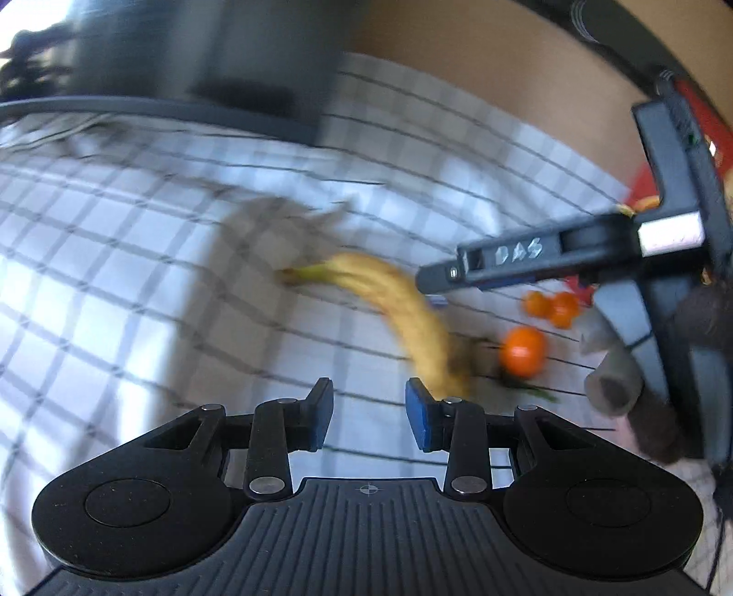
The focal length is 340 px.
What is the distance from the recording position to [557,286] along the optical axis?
1.343ft

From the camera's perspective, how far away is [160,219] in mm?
204

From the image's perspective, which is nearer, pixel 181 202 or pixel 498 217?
pixel 181 202

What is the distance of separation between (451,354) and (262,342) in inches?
4.88

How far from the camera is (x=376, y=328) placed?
0.262m

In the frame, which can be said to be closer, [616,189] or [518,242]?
[518,242]

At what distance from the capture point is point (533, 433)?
0.076m

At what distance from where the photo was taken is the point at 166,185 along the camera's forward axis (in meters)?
0.224

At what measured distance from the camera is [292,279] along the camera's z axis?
25.8cm

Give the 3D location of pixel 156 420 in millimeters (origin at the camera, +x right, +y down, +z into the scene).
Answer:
(-110, 62, 147)

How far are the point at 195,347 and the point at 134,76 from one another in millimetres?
256

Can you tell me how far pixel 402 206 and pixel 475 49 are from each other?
0.210m

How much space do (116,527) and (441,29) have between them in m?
0.437

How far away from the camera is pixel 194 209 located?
0.716 feet

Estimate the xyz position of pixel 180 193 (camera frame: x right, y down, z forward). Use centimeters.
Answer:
(-14.1, -8.2, 22.4)

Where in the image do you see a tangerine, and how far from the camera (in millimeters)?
[523, 351], 245 millimeters

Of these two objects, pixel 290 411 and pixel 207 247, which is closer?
pixel 290 411

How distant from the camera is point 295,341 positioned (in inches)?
9.05
